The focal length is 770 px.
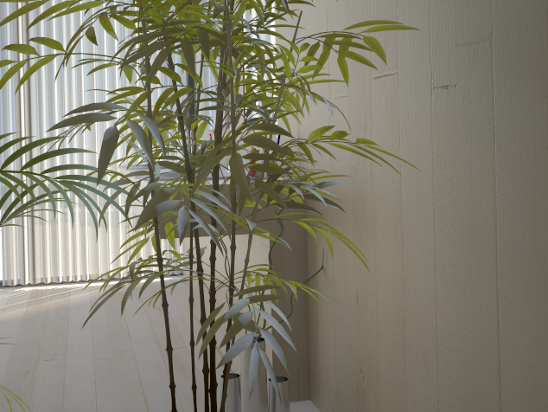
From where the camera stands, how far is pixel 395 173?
192cm

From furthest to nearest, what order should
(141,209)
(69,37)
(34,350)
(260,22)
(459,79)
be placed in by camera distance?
(69,37) → (34,350) → (141,209) → (459,79) → (260,22)

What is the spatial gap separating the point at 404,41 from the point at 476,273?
602mm

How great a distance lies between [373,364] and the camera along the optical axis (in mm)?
2145

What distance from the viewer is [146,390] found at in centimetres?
292

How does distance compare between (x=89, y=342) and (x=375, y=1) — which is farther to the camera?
(x=89, y=342)

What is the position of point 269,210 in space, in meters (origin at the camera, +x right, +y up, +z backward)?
(-0.02, -0.02, -2.68)

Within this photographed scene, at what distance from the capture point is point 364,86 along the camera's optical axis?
6.88 feet

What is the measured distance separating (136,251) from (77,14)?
11.6 feet

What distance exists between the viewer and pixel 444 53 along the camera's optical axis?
1.62 meters

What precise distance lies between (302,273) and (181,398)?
2.07 feet

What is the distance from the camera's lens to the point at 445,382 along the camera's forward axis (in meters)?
1.72

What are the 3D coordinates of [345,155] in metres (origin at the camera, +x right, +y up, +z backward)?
(0.21, 0.15, -2.28)

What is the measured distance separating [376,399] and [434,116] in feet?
2.80

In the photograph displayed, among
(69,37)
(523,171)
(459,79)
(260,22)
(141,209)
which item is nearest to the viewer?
(523,171)

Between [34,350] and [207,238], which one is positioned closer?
[34,350]

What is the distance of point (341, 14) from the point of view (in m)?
2.24

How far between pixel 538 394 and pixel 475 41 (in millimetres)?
666

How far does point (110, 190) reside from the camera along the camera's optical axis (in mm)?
5019

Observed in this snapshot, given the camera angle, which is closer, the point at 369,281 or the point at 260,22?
the point at 260,22

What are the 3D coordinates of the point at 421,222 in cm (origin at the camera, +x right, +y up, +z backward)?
(34, -4, -179)

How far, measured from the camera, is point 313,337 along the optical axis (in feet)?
8.86

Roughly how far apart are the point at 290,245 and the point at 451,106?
1.20 metres
